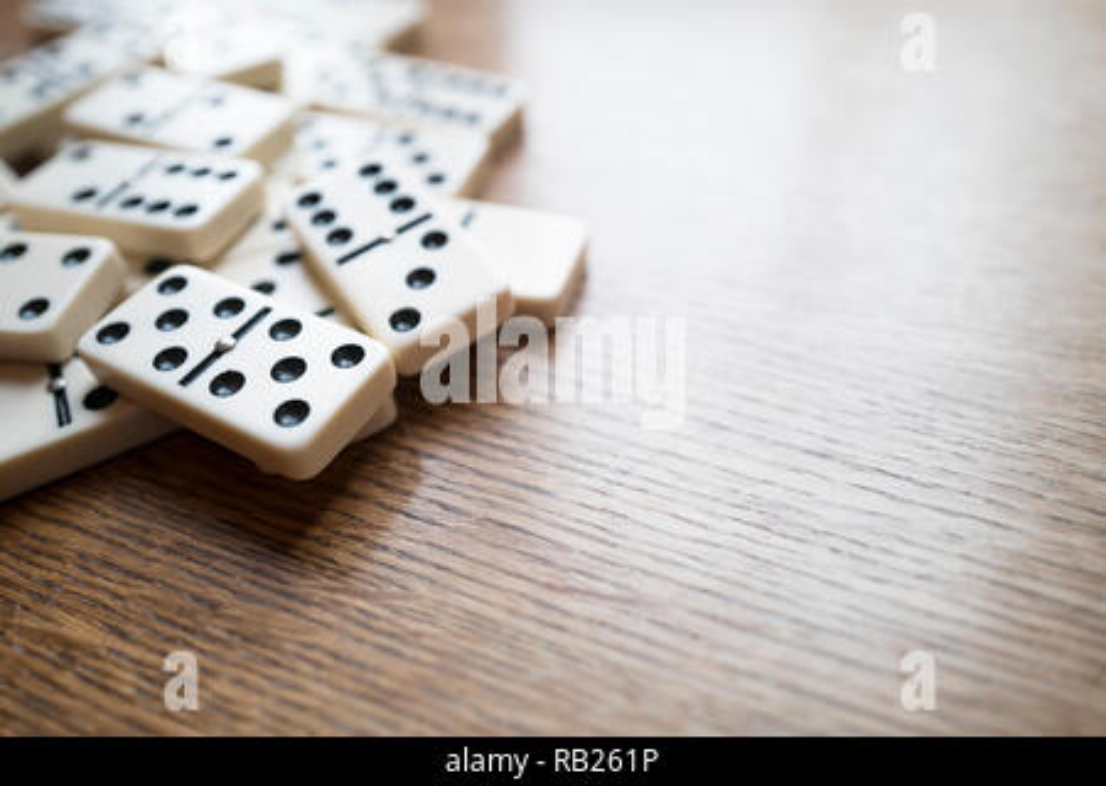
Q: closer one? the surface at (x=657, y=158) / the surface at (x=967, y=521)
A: surface at (x=967, y=521)
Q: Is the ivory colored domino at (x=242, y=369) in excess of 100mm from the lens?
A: yes
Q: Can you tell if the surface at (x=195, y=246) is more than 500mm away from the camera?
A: no
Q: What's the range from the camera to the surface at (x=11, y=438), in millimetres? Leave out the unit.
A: 173
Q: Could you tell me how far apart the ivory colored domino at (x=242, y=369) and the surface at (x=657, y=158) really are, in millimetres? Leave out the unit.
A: 102
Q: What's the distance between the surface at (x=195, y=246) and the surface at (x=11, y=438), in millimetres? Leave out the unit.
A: 46
